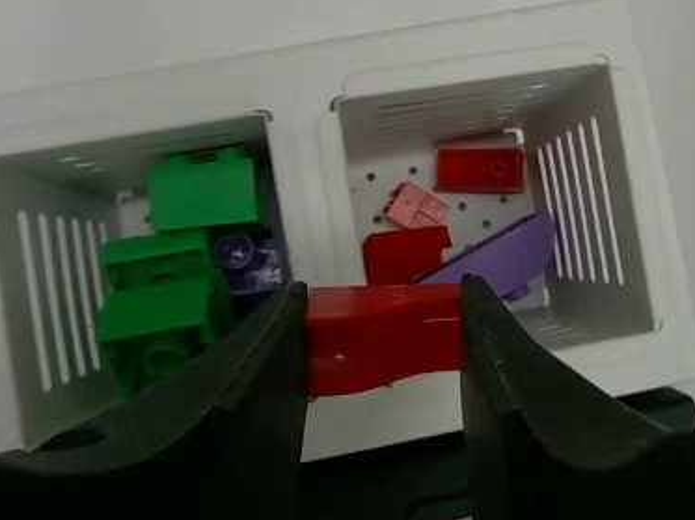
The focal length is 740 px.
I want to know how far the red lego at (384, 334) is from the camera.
5.7in or so.

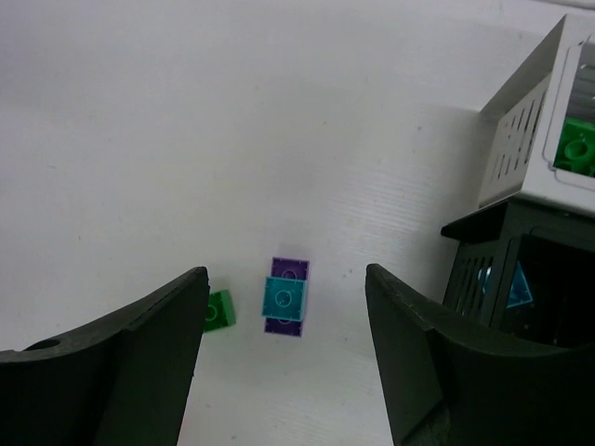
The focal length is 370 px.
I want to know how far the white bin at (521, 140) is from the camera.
9.5in or so.

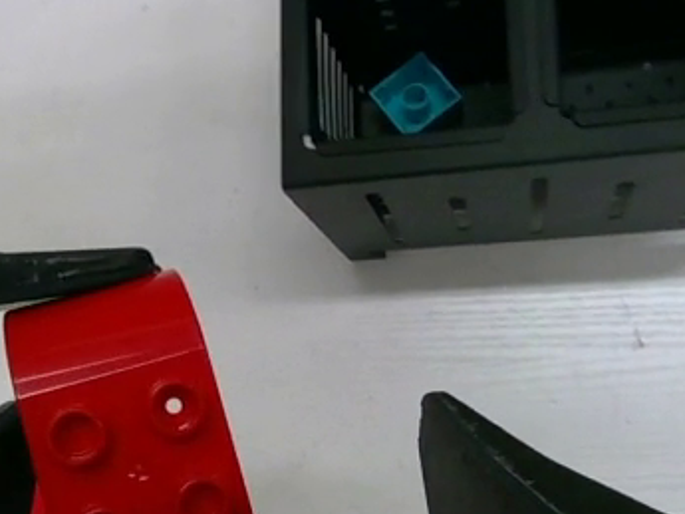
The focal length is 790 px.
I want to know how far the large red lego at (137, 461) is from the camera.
4.7in or so.

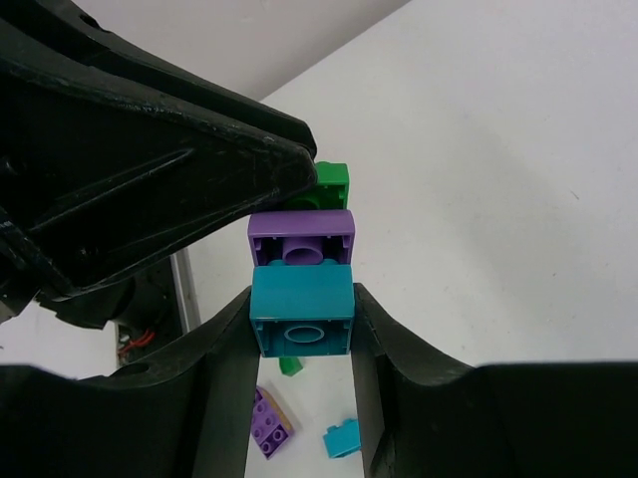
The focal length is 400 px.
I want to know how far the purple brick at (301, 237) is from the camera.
5.1in or so.

